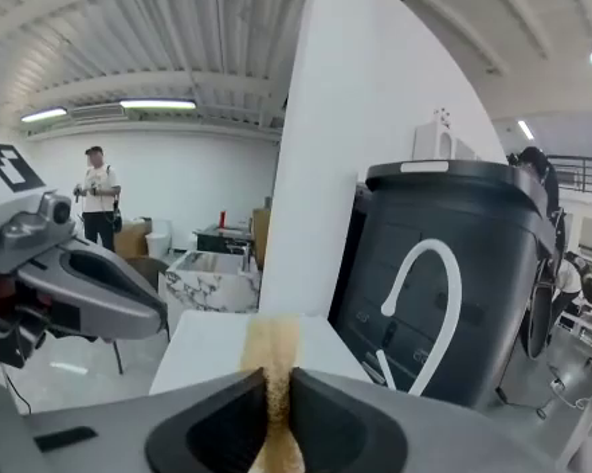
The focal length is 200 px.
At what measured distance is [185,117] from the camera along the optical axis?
3.705 metres

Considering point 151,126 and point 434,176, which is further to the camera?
point 151,126

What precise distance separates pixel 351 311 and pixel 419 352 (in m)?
0.293

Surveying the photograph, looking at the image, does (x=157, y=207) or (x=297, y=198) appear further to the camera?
(x=157, y=207)

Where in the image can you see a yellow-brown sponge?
(273, 343)

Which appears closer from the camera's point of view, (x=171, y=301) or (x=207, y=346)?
(x=207, y=346)

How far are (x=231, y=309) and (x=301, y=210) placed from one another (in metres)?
0.656

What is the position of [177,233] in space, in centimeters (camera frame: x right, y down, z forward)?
(-254.9, -13.1, 397.6)

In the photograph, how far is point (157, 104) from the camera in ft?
8.178

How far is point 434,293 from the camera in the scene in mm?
450

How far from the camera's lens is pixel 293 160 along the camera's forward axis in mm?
614

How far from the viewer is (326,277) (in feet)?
2.352

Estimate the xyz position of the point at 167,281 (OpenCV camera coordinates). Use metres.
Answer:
(-0.637, 0.208, 0.865)

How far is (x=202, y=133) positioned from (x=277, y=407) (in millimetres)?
4822

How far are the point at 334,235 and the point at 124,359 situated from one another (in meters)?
2.024

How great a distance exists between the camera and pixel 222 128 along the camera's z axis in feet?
12.269

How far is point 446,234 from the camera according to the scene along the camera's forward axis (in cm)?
44.7

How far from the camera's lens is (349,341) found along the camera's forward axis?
0.671 m
